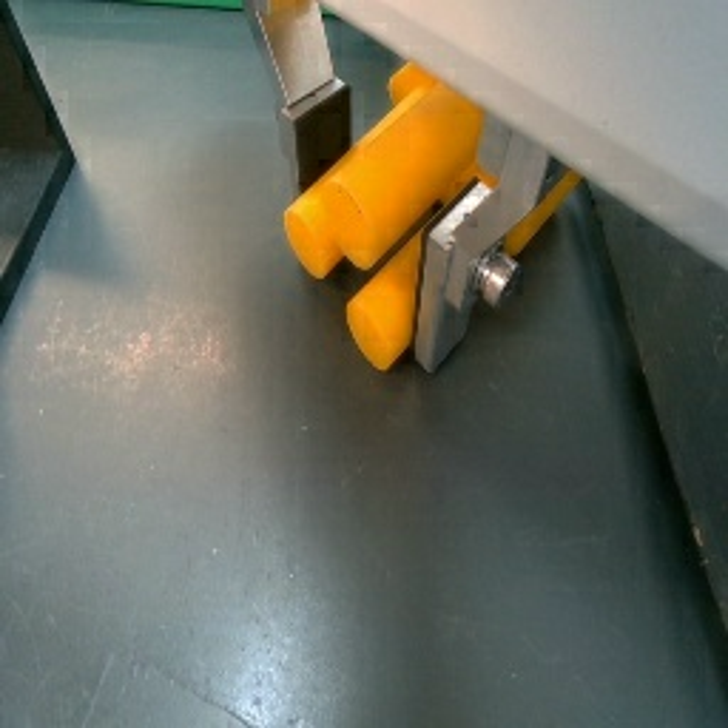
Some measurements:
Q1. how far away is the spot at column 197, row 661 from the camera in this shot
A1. approx. 104 mm

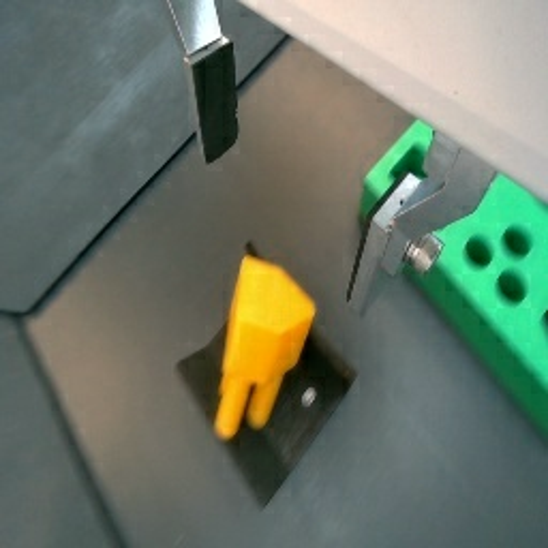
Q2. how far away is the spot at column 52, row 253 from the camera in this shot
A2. approx. 373 mm

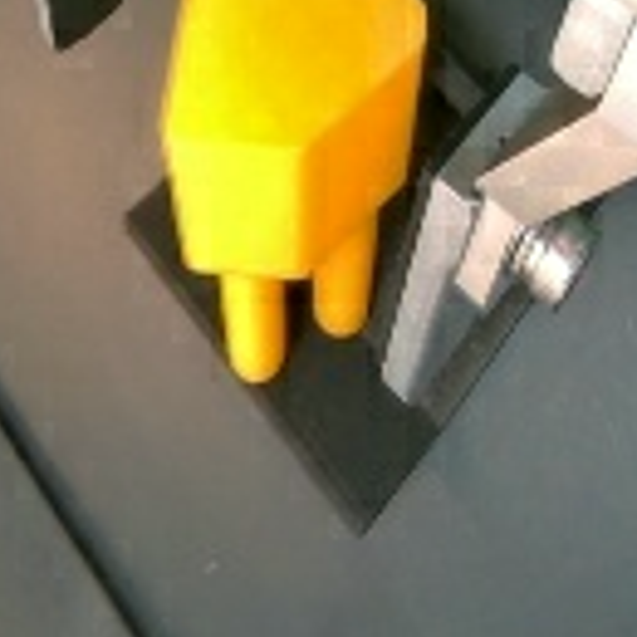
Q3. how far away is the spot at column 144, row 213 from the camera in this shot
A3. approx. 276 mm

